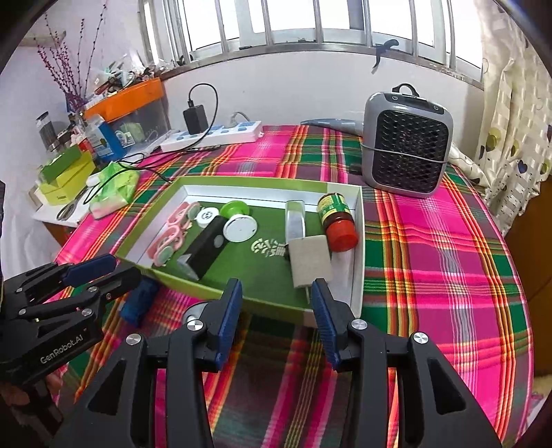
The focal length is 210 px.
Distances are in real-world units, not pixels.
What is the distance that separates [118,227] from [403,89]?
2.439ft

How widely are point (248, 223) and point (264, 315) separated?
91 mm

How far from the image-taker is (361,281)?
140 millimetres

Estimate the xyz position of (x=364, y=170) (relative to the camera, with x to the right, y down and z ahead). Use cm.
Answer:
(11.9, -8.2, 25.4)

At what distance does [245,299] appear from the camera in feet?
0.46

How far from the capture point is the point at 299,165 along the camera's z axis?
0.30 m

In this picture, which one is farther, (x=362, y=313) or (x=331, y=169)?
(x=331, y=169)

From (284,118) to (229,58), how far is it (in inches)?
10.29

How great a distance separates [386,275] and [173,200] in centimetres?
27.4

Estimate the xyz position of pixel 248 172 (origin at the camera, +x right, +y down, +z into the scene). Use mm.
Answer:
(-40, -91, 317)

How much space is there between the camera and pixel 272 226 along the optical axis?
23.3cm

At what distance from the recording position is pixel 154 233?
0.24 m

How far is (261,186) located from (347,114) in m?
0.46

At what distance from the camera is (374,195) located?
0.829ft

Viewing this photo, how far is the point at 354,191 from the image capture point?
0.711 feet

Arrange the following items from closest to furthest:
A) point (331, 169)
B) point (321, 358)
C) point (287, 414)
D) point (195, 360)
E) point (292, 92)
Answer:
point (195, 360)
point (287, 414)
point (321, 358)
point (331, 169)
point (292, 92)

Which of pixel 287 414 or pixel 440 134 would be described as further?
pixel 440 134

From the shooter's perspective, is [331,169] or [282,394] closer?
[282,394]

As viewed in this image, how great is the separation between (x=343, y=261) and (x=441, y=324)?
11.5cm

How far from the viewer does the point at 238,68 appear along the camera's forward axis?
0.48 m

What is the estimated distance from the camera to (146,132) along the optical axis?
537 mm

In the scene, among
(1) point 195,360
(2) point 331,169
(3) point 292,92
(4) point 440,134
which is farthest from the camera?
(3) point 292,92

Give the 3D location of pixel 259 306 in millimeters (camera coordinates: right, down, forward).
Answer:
(-11, 54, 145)
